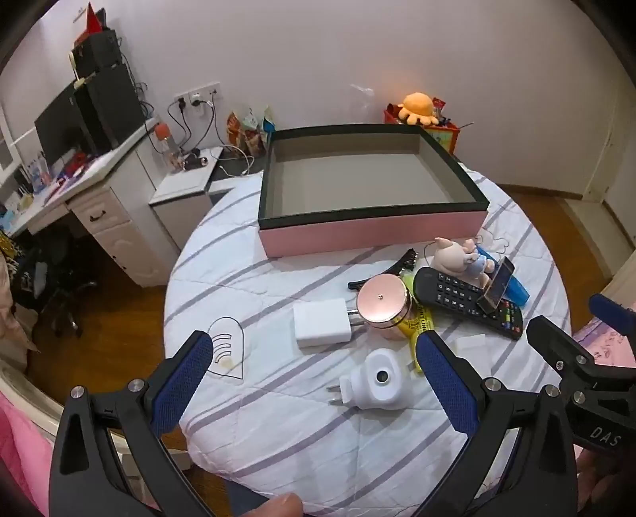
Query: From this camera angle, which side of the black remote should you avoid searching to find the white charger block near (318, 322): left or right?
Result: right
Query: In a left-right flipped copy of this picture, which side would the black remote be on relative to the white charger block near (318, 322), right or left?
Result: left
